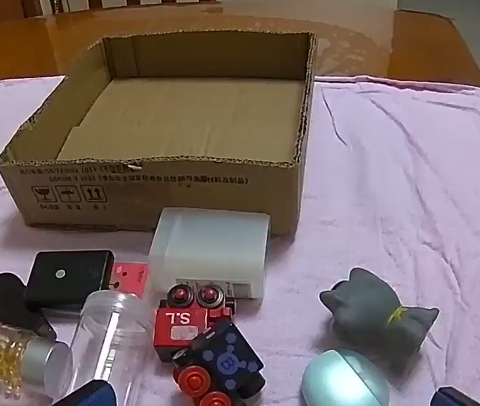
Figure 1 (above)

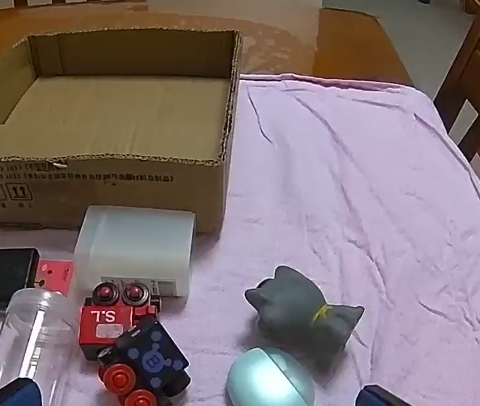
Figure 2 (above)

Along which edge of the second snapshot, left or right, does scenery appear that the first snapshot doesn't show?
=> Right
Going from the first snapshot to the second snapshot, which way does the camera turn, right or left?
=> Right
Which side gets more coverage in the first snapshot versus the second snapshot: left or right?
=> Left
